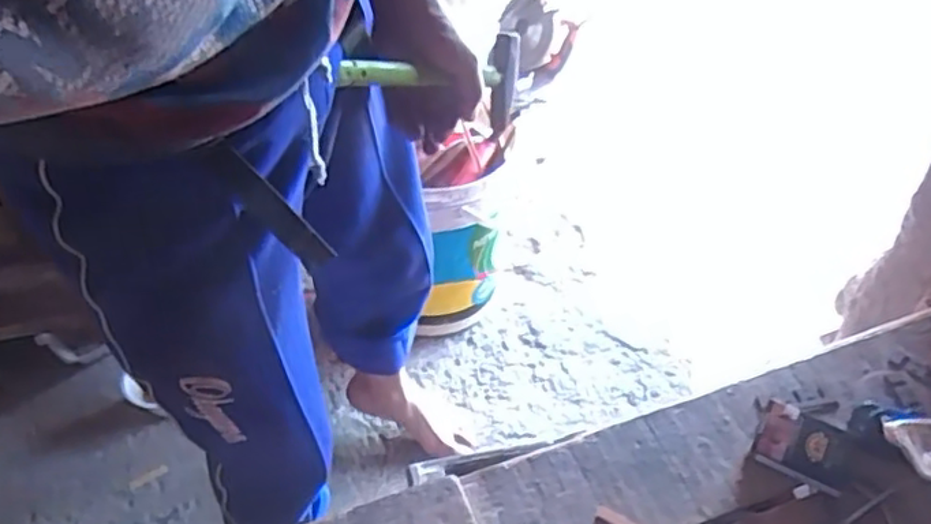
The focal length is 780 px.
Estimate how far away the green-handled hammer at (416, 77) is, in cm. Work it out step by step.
Edge pixels: (342, 60), (511, 113)
Physical size parallel to the image plane ≈ 15.8 cm
Size in pixels = √((511 - 342)² + (113 - 60)²) = 177 px
Distance from the camera = focal length · physical size / size in pixels = 780 · 15.8 / 177 = 69.6 cm
